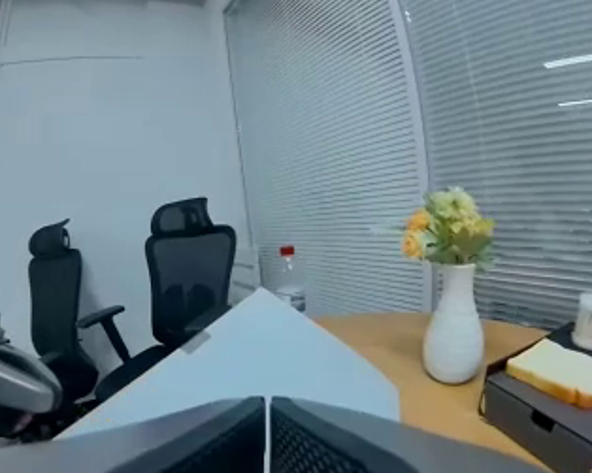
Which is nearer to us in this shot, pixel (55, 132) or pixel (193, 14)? Pixel (55, 132)
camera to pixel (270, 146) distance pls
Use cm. 140 centimetres
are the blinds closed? yes, the blinds are closed.
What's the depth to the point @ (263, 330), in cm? 28 centimetres
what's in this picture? a gripper's view of an office room with a wooden table holding a white vase of flowers, a slice of bread on a dark box and a plastic bottle, with black office chairs and blinds behind.
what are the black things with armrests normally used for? sitting on
